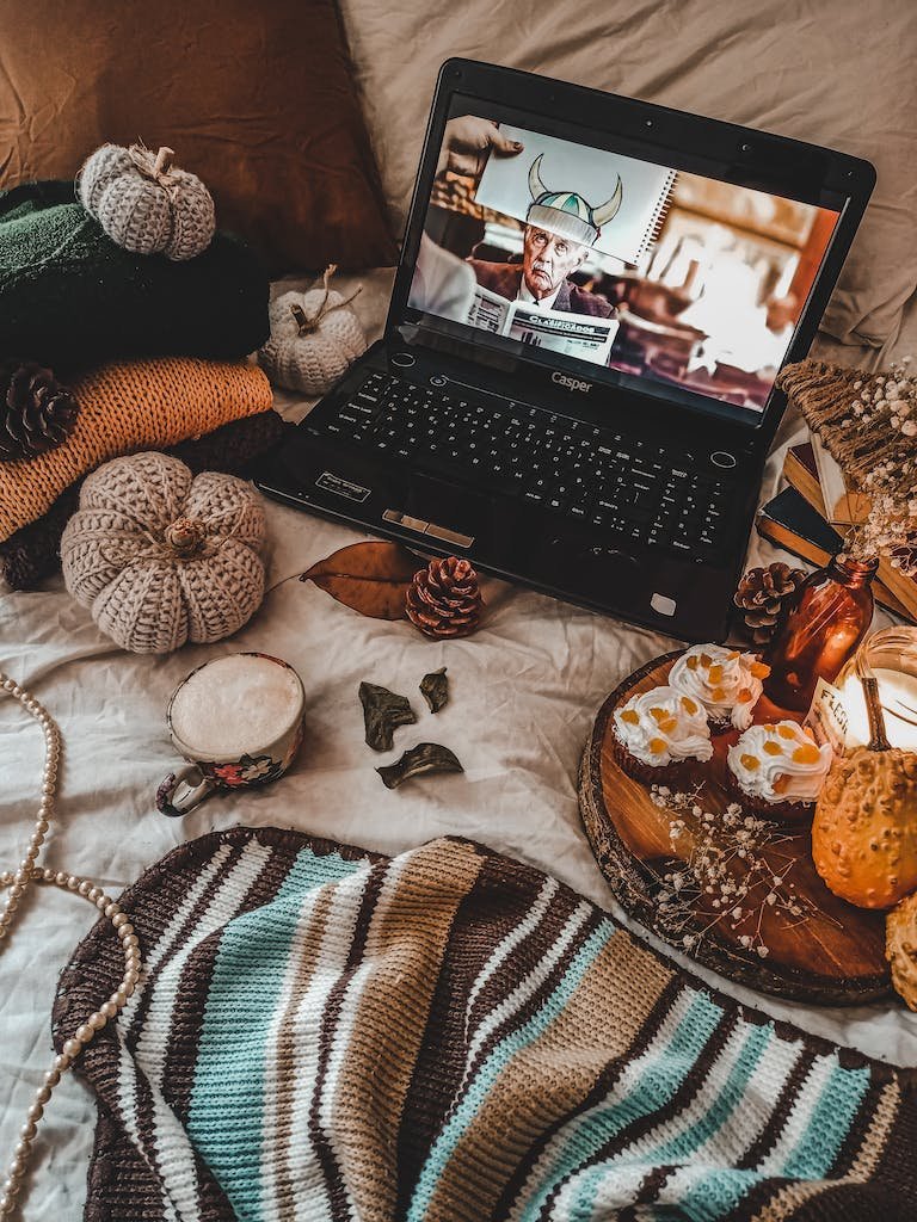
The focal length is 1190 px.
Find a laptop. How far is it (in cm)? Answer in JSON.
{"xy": [583, 347], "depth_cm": 101.9}
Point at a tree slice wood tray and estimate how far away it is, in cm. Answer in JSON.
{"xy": [651, 853], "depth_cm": 75.8}
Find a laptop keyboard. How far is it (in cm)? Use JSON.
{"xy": [543, 461], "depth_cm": 97.8}
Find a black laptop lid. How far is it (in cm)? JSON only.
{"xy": [622, 247], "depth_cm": 97.6}
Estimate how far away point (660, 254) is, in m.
0.970
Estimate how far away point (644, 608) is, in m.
0.887
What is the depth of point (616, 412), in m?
1.024
